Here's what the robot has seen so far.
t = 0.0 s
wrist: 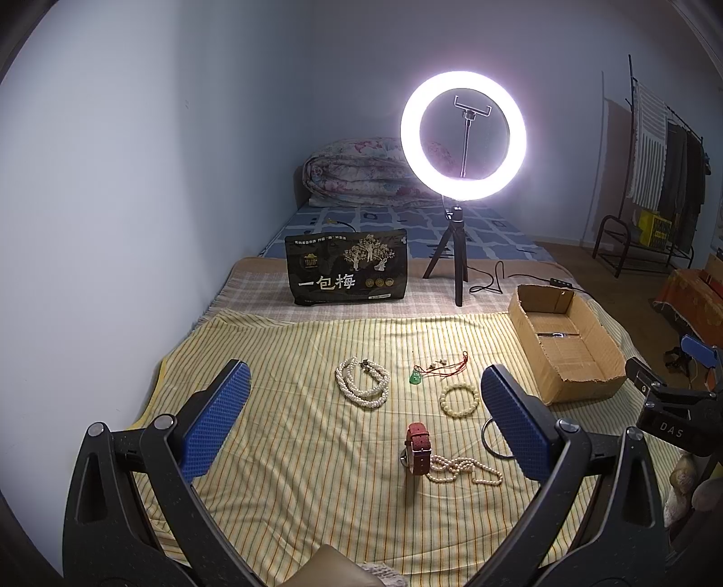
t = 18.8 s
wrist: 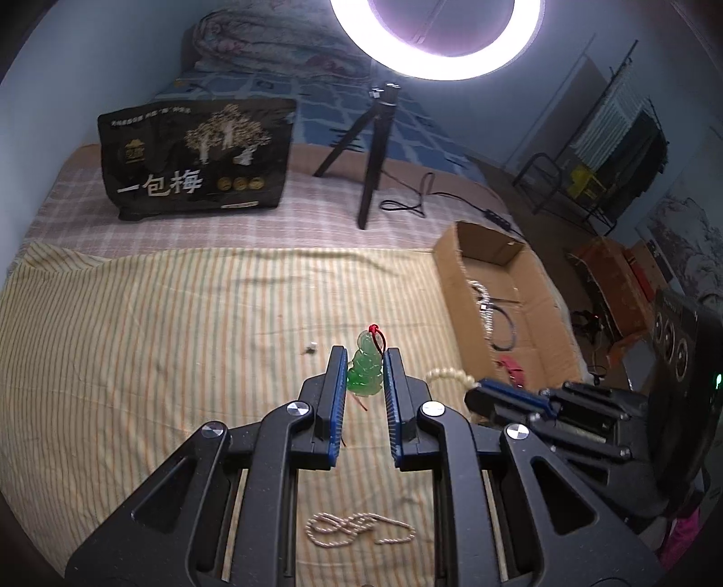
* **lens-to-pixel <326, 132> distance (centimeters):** 57.8
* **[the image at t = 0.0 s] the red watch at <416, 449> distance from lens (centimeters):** 25.5
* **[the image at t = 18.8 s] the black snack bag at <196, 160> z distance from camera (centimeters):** 25.3
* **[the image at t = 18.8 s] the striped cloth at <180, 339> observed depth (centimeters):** 21.7
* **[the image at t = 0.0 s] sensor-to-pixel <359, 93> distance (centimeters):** 143.0
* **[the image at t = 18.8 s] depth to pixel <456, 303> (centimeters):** 32.7
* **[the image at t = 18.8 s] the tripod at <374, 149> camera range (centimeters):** 34.0
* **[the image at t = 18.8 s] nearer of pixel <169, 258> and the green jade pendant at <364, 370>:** green jade pendant at <364, 370>
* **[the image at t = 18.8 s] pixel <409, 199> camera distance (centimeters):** 47.8
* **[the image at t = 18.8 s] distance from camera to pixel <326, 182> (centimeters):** 42.8
